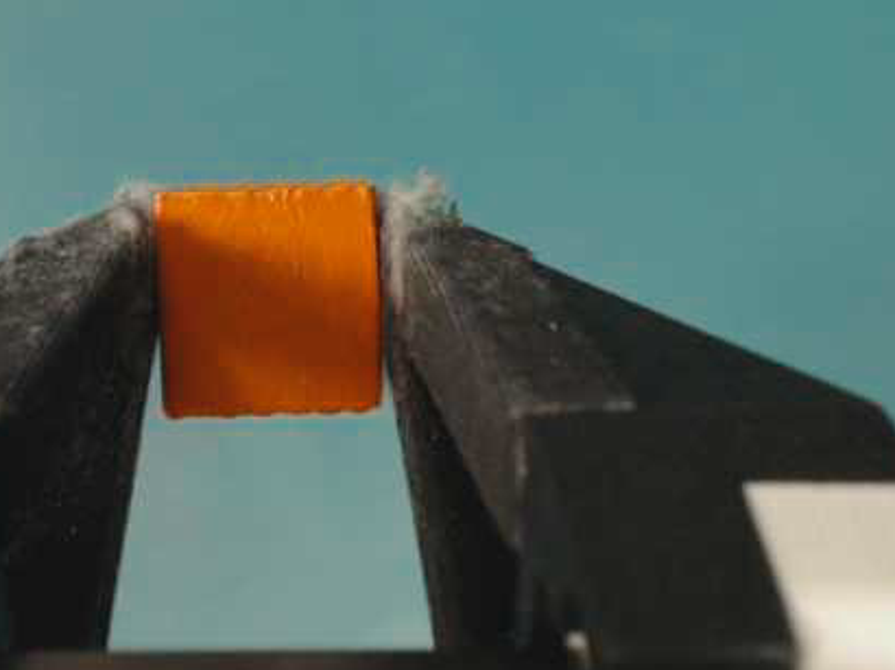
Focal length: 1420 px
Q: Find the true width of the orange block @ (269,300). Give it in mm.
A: approximately 22 millimeters
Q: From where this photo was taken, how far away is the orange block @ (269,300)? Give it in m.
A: approximately 0.139 meters
